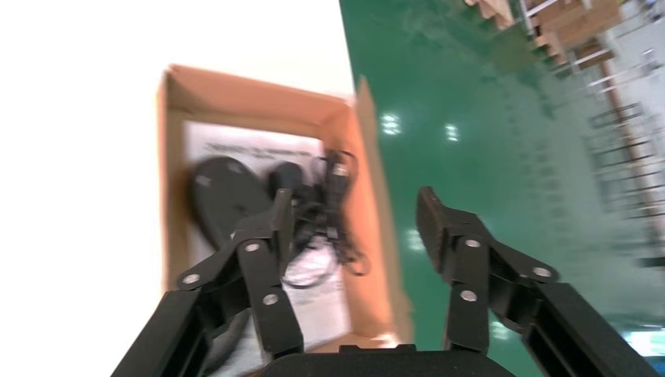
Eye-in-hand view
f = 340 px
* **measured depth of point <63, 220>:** 23.5 centimeters
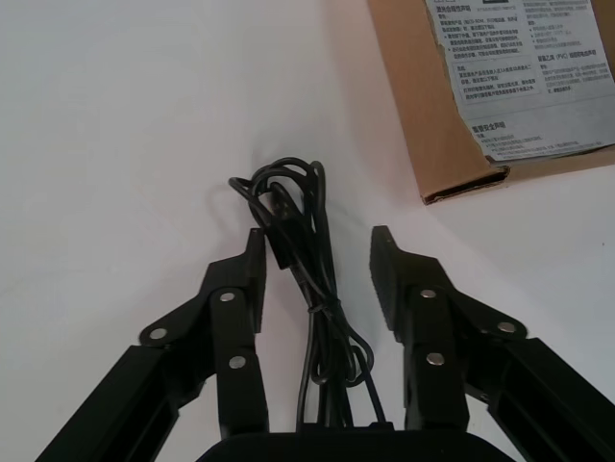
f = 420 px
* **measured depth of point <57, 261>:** 14.8 centimeters
